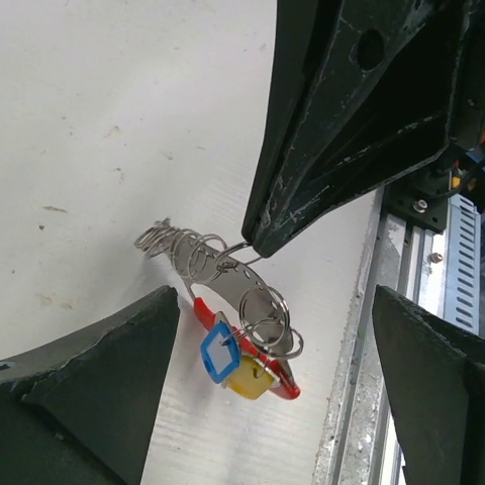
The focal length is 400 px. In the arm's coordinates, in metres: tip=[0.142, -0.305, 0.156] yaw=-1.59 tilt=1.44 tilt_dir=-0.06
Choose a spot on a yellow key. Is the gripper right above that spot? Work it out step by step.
Yellow key: at (250, 381)
Spot straight below the gripper: (260, 314)
Offset right in the picture ≈ 0.005 m (as if seen from straight overhead; perspective puts the point's pixel left of the landing spot)
Offset up in the picture ≈ -0.020 m
Picture right, in the arm's axes = (cos(yaw), sin(yaw)) = (cos(-1.59), sin(-1.59)) = (-0.019, -1.000)
Picture up, in the arm's axes = (-sin(yaw), cos(yaw)) = (1.000, -0.019)
Move = offset right · picture right + offset up · picture up = 0.005 · (-0.019, -1.000) + (-0.020) · (1.000, -0.019) = (-0.020, -0.005) m
Goal = tip + move = (0.142, -0.305) + (-0.020, -0.005) = (0.122, -0.310) m
Distance to move = √((-0.020)² + (-0.005)²) = 0.021 m
Lined up (within 0.02 m)? 0.021 ≥ 0.02, so no
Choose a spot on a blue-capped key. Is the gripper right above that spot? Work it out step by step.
Blue-capped key: at (220, 349)
Spot straight below the gripper: (260, 314)
Offset right in the picture ≈ -0.010 m
Offset up in the picture ≈ -0.007 m
Picture right, in the arm's axes = (cos(yaw), sin(yaw)) = (cos(-1.59), sin(-1.59)) = (-0.019, -1.000)
Picture up, in the arm's axes = (-sin(yaw), cos(yaw)) = (1.000, -0.019)
Move = offset right · picture right + offset up · picture up = -0.010 · (-0.019, -1.000) + (-0.007) · (1.000, -0.019) = (-0.007, 0.010) m
Goal = tip + move = (0.142, -0.305) + (-0.007, 0.010) = (0.135, -0.295) m
Distance to move = √((-0.007)² + 0.010²) = 0.012 m
Lined up (within 0.02 m)? 0.012 < 0.02, so yes
